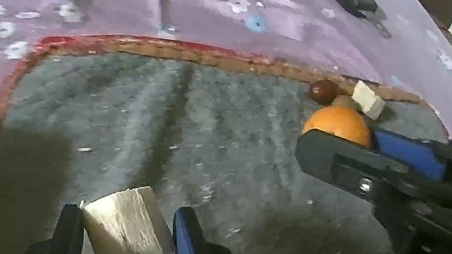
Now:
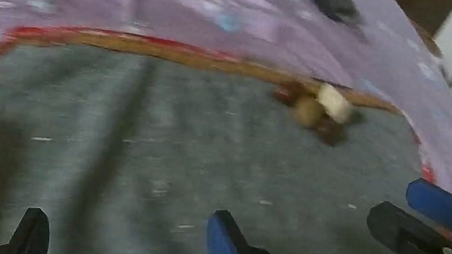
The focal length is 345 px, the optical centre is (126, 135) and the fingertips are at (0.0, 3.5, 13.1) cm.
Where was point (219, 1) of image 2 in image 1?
[244, 2]
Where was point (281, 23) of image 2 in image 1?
[306, 21]
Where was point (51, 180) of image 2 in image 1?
[97, 192]
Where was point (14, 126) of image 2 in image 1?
[54, 137]
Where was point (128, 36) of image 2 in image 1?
[160, 41]
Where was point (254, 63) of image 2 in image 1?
[286, 63]
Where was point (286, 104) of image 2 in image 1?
[321, 103]
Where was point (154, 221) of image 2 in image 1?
[204, 227]
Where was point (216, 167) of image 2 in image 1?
[260, 170]
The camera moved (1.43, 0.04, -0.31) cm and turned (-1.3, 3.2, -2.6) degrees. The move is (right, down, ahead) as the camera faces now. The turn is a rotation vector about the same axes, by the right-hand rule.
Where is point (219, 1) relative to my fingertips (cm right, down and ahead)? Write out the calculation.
In image 1: (244, 2)
Lens distortion: too large to triangulate
Estimated depth ≈ 31.4 cm
Right of the camera ≈ 9.1 cm
Down from the camera ≈ -13.3 cm
From the fingertips = (right, down, depth) − fingertips = (9.1, -13.3, 31.4) − (0.0, 3.5, 13.1) = (9.1, -16.8, 18.3) cm
Between the fingers? no
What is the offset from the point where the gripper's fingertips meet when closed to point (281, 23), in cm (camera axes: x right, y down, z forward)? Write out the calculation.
In image 1: (306, 21)
Lens distortion: too large to triangulate
Estimated depth ≈ 30.0 cm
Right of the camera ≈ 15.0 cm
Down from the camera ≈ -11.0 cm
From the fingertips = (right, down, depth) − fingertips = (15.0, -11.0, 30.0) − (0.0, 3.5, 13.1) = (15.0, -14.5, 16.9) cm
Between the fingers? no
